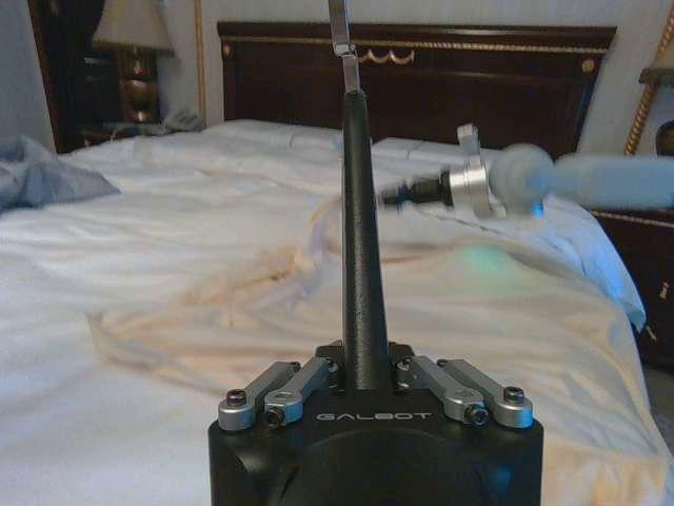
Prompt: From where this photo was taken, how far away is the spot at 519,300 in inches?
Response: 24.9

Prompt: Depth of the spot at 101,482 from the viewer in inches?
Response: 12.0

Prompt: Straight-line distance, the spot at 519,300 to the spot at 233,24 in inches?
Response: 91.2

